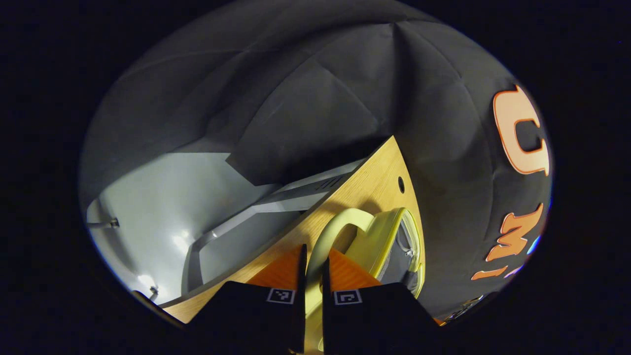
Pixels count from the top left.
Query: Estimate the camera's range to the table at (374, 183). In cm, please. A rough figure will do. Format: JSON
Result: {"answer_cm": 29}
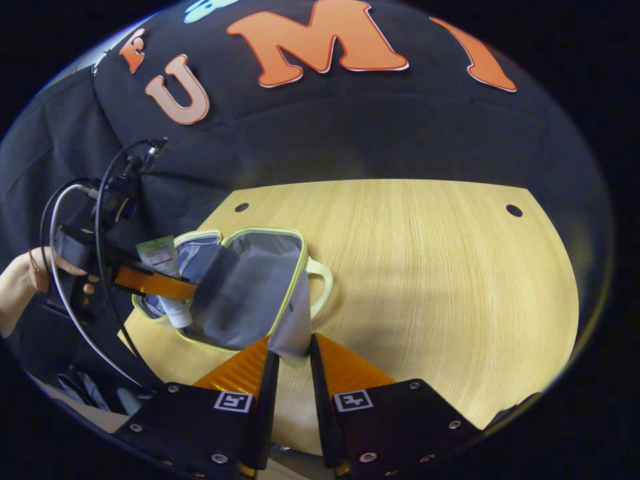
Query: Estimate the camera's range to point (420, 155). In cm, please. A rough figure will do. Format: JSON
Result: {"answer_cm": 51}
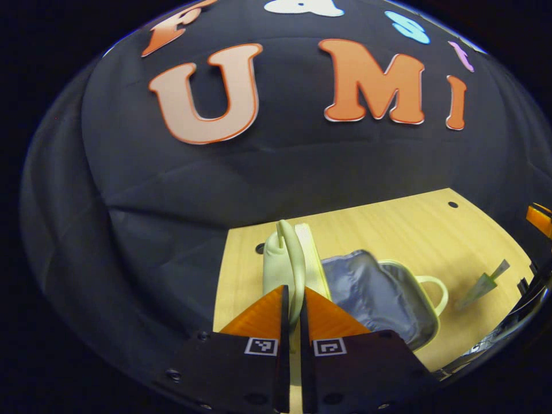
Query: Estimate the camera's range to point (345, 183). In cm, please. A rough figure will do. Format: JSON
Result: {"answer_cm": 62}
